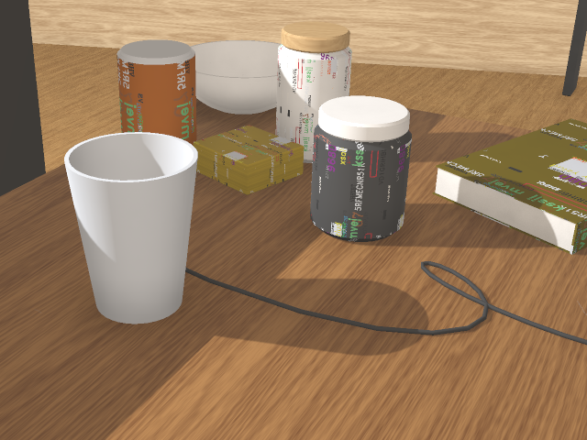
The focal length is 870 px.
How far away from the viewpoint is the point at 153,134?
23.94 inches

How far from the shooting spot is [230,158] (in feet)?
2.592

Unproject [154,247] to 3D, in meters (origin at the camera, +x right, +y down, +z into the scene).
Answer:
(-0.091, 0.018, 0.565)

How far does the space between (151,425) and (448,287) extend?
0.258 metres

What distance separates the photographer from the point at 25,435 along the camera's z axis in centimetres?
48.8

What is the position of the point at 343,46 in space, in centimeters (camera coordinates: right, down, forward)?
(4.7, -16.4, 82.0)

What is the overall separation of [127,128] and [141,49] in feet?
0.249

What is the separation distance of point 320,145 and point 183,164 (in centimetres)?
13.7

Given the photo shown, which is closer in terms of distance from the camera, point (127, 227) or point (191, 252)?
point (127, 227)

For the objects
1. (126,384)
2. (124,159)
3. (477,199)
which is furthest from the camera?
(477,199)

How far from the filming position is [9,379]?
21.02 inches

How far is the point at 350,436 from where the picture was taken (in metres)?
0.498

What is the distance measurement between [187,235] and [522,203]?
30.2cm

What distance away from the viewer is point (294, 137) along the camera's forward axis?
33.41 inches

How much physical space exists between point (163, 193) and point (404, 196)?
0.241m

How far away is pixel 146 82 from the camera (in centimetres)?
79.6

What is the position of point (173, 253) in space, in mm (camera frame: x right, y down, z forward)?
(-80, 22, 579)

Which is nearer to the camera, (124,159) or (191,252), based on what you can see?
(124,159)

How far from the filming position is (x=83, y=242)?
1.898ft

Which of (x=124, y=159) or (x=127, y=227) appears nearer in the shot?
(x=127, y=227)

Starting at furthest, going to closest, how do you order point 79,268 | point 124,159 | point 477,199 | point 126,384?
point 477,199
point 79,268
point 124,159
point 126,384

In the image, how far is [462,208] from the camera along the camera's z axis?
30.69 inches

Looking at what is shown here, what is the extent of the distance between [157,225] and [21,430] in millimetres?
150
